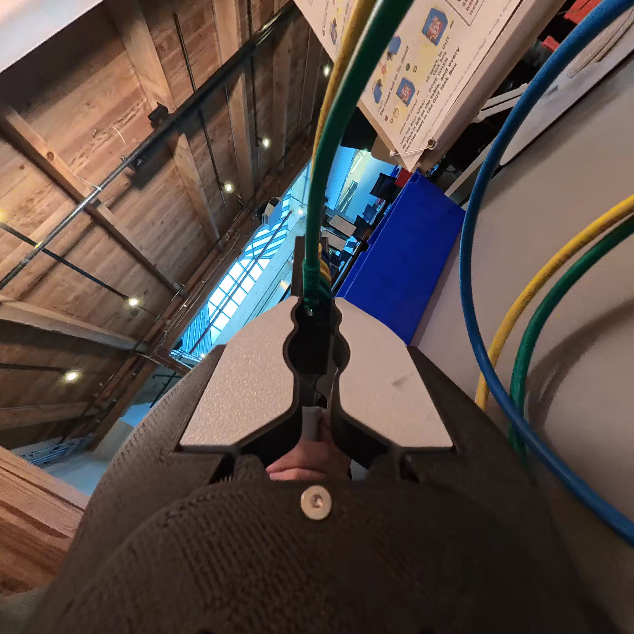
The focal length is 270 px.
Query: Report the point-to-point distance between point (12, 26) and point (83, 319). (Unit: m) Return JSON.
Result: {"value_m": 3.481}
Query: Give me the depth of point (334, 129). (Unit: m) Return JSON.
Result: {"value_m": 0.073}
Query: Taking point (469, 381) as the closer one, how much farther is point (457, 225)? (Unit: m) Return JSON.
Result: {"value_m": 0.196}
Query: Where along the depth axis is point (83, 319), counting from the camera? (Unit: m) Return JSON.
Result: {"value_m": 3.609}
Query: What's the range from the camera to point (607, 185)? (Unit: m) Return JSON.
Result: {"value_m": 0.178}
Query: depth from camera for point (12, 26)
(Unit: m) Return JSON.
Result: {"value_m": 1.007}
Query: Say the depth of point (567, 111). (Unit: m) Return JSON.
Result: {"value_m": 0.292}
